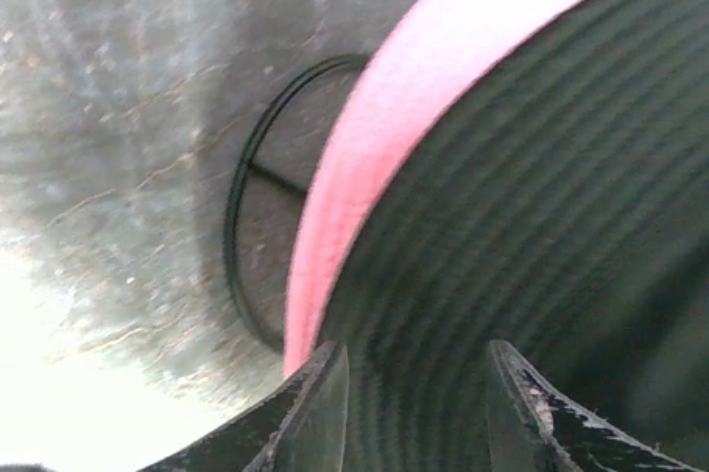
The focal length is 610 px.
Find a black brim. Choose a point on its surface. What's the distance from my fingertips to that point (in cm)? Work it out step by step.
Where the fingertips would meet: pixel (414, 347), depth ≈ 14.9 cm
Black brim: pixel (582, 172), depth ≈ 14.9 cm
Forward = object depth − fingertip depth = 14.9 − 14.9 = 0.0 cm
Right of the fingertips ≈ 4.1 cm
Down from the fingertips ≈ -4.3 cm
Distance = √(forward² + right² + down²) = √(0.0² + 4.1² + (-4.3)²) = 5.9 cm
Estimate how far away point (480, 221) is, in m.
0.151
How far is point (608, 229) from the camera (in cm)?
15.3
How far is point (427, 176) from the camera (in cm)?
14.8
